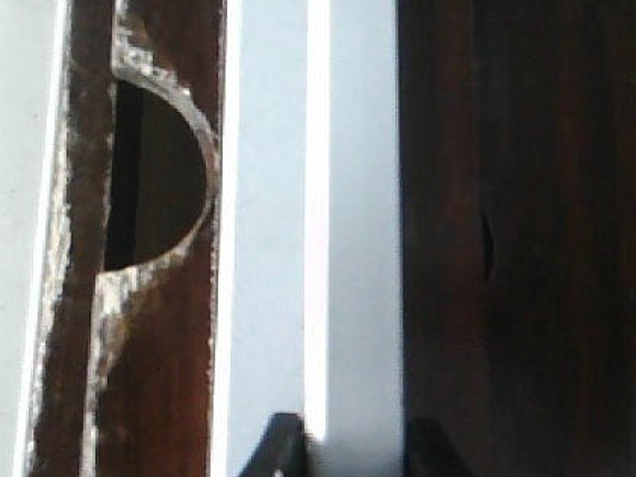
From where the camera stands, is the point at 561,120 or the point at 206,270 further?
the point at 561,120

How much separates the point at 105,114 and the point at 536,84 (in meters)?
0.122

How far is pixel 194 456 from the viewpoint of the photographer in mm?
169

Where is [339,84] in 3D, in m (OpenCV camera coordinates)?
(0.003, -0.023, 0.112)

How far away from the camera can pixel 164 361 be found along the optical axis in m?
0.173

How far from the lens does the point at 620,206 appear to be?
8.60 inches

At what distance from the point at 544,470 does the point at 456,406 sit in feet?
0.098

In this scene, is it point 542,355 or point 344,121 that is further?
point 542,355

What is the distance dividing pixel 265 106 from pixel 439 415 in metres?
0.091

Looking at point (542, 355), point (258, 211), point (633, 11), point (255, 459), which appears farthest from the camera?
point (633, 11)

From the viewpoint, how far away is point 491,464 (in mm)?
189

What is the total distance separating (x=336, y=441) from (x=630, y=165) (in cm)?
16.2

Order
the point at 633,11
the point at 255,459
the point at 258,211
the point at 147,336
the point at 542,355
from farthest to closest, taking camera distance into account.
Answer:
the point at 633,11 > the point at 542,355 > the point at 147,336 > the point at 258,211 > the point at 255,459

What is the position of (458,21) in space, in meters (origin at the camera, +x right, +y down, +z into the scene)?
(0.040, -0.062, 0.216)

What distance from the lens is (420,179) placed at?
7.89 inches

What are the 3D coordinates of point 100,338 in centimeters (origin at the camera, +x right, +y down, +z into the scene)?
(-4.9, 2.3, 17.1)

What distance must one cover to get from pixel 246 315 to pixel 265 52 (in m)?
0.053

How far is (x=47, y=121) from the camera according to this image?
0.185m

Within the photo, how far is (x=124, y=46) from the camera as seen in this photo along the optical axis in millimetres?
189

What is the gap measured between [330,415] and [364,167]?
36 millimetres

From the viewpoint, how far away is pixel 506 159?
0.210 meters

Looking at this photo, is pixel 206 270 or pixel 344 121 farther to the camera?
pixel 206 270

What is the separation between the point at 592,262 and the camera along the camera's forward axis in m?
0.211
